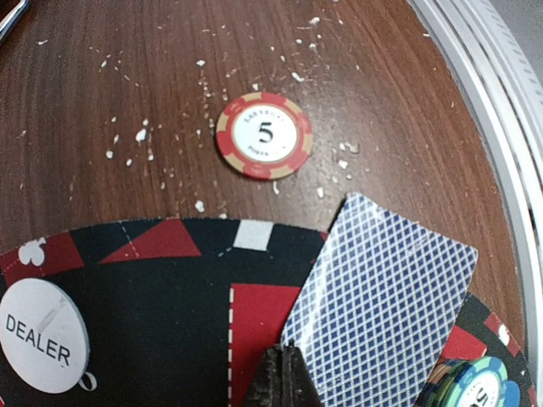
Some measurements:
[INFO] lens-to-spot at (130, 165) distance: 4.0 in
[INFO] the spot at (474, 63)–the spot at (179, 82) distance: 8.0 in
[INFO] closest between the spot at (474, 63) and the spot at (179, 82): The spot at (179, 82)
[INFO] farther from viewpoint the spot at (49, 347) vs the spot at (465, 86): The spot at (465, 86)
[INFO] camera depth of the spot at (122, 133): 4.1 in
